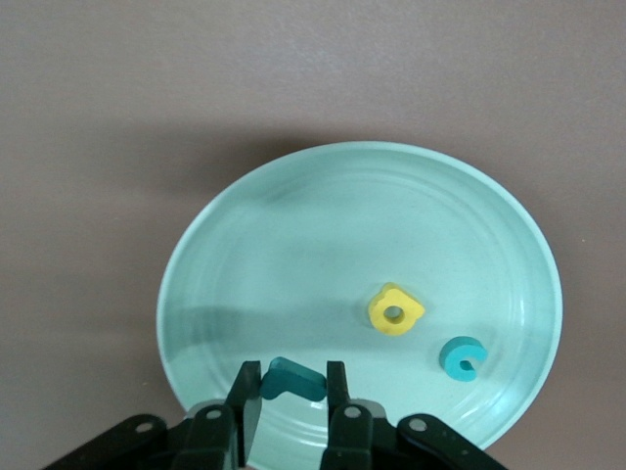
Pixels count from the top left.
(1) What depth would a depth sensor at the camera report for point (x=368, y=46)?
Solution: 16.5 centimetres
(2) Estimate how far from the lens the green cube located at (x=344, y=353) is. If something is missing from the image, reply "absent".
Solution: absent
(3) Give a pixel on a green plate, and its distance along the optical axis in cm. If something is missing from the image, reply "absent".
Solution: (x=342, y=226), 18.9 centimetres
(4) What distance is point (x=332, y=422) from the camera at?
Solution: 11.4 centimetres
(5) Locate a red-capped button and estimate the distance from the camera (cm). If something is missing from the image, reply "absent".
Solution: absent
